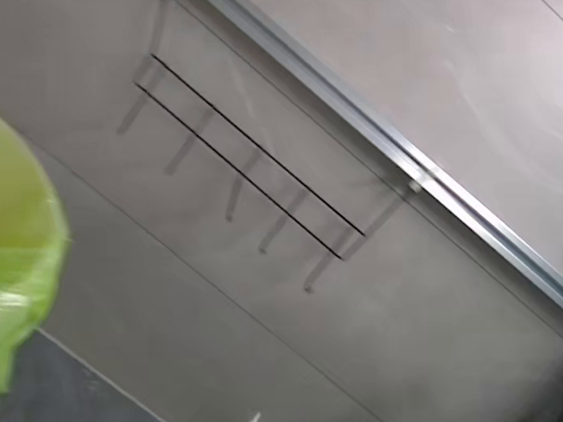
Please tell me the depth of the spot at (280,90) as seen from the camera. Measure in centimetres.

65.4 cm

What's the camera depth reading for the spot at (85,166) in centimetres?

68.4 cm

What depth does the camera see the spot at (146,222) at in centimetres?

71.0 cm

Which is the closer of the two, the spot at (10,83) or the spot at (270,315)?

the spot at (10,83)

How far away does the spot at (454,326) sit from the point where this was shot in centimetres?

75.8 cm

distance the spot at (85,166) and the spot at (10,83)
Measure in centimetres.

13.5 cm

